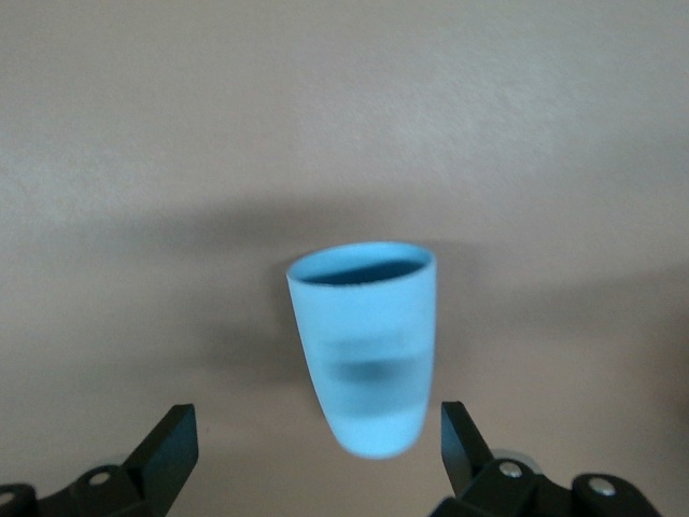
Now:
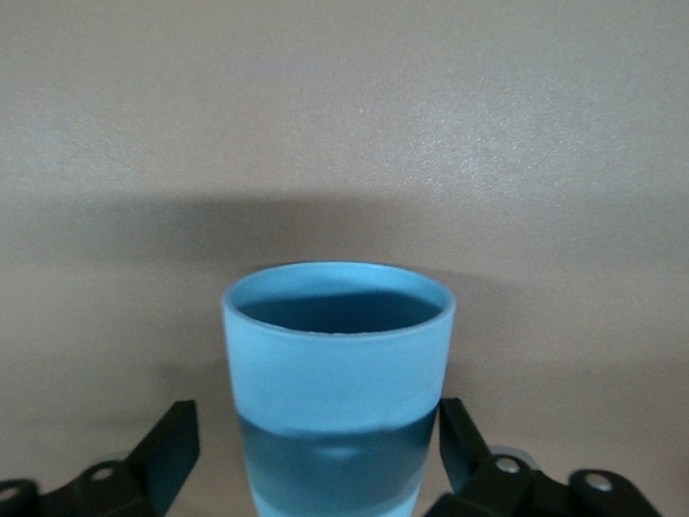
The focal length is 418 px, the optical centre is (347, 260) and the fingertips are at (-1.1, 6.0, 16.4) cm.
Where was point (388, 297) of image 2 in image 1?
[393, 265]
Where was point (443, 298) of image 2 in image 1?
[429, 261]
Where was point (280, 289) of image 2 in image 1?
[314, 267]
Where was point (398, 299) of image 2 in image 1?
[400, 265]
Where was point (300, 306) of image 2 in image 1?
[335, 278]
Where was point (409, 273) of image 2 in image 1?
[405, 244]
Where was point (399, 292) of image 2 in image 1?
[400, 260]
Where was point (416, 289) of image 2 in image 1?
[410, 255]
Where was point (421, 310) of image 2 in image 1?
[416, 271]
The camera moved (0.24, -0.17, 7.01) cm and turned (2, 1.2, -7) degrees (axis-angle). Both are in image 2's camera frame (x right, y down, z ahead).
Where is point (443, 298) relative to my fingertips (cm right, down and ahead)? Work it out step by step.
Match in image 1: (429, 261)
Lens distortion: small
Without the rotation = (429, 261) rotated by (-2, -1.2, 7) degrees = (418, 285)
Disparity in x = 418 − 443 = -25 px
Pixels from centre = 418 − 347 = 71 px
Depth = (focal length × move right − pixels from centre × move ahead) ÷ disparity = (418 × 0.24 − 71 × 7.01) ÷ (-25) = (100.32 − 497.71) ÷ (-25) = -397.39 ÷ (-25) = 15.9 cm
Right of the camera = (x − centre x) × depth ÷ focal length = (443 − 347) × 15.9 ÷ 418 = 3.7 cm
Down from the camera = (y − centre y) × depth ÷ focal length = (298 − 260) × 15.9 ÷ 418 = 1.4 cm
From the fingertips = (right, down, depth) − fingertips = (3.7, 1.4, 15.9) − (-1.1, 6.0, 16.4) = (4.8, -4.6, -0.5) cm
If I closed now, would that point be between the fingertips? no
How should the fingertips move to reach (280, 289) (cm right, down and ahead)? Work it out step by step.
Match in image 1: (314, 267)
Lens distortion: small
Without the rotation = (314, 267) rotated by (-2, -1.2, 7) degrees = (304, 277)
Disparity in x = 304 − 280 = 24 px
Pixels from centre = 304 − 347 = -43 px
Depth = (focal length × move right − pixels from centre × move ahead) ÷ disparity = (418 × 0.24 − (-43) × 7.01) ÷ 24 = (100.32 − (-301.43)) ÷ 24 = 401.75 ÷ 24 = 16.7 cm
Right of the camera = (x − centre x) × depth ÷ focal length = (280 − 347) × 16.7 ÷ 418 = -2.7 cm
Down from the camera = (y − centre y) × depth ÷ focal length = (289 − 260) × 16.7 ÷ 418 = 1.2 cm
From the fingertips = (right, down, depth) − fingertips = (-2.7, 1.2, 16.7) − (-1.1, 6.0, 16.4) = (-1.6, -4.8, 0.3) cm
If I closed now, would that point be between the fingertips? no
